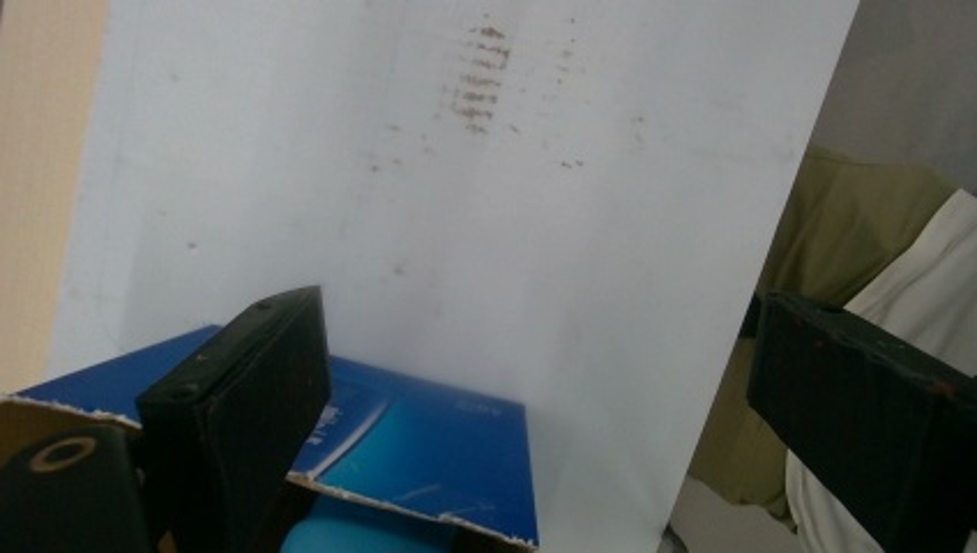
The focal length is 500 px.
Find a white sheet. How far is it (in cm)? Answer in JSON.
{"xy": [462, 231], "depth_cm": 36.3}
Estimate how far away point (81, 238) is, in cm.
36.9
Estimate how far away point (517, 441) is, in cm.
31.2
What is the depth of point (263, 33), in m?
0.346
